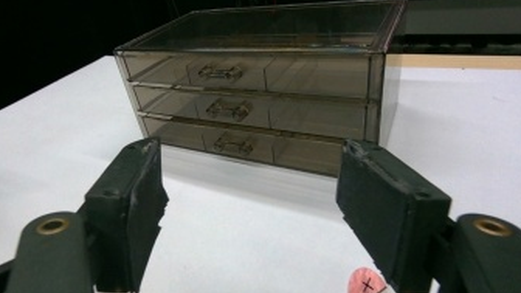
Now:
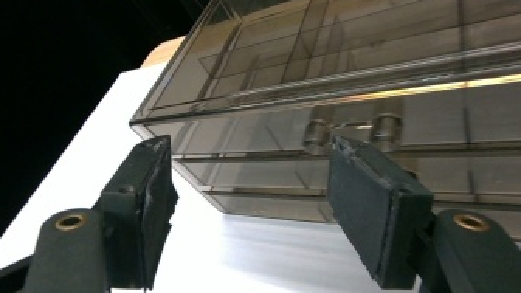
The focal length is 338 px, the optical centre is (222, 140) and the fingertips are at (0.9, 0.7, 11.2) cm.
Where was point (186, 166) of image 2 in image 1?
[136, 93]
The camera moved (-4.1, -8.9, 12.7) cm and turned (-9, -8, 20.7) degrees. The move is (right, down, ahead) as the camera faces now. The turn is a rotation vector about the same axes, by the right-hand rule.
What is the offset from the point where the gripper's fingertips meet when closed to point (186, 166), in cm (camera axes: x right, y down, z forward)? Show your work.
In image 1: (136, 93)
Lens distortion: small
Without the rotation = (136, 93) rotated by (9, 8, -20.7) degrees = (162, 66)
Parallax in y = 66 − 166 = -100 px
Pixels from centre = 66 − 140 = -74 px
Depth = (focal length × move down − pixels from centre × move ahead) ÷ parallax = (338 × (-8.9) − (-74) × 12.7) ÷ (-100) = (-3008.2 − (-939.8)) ÷ (-100) = -2068.4 ÷ (-100) = 20.7 cm
Right of the camera = (x − centre x) × depth ÷ focal length = (186 − 222) × 20.7 ÷ 338 = -2.2 cm
Down from the camera = (y − centre y) × depth ÷ focal length = (166 − 140) × 20.7 ÷ 338 = 1.6 cm
From the fingertips = (right, down, depth) − fingertips = (-2.2, 1.6, 20.7) − (0.9, 0.7, 11.2) = (-3.1, 0.9, 9.5) cm
Would the fingertips close on that exact spot? no
